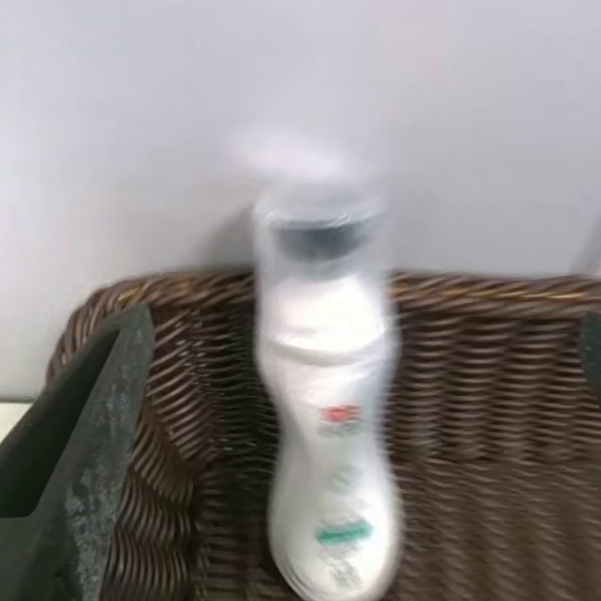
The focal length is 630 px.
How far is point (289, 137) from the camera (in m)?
0.187
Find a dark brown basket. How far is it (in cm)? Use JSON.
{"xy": [531, 597], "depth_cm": 26.3}
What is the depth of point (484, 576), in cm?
26.8
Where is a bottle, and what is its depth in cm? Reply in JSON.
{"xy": [328, 338], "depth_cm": 18.6}
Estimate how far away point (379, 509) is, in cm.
22.9
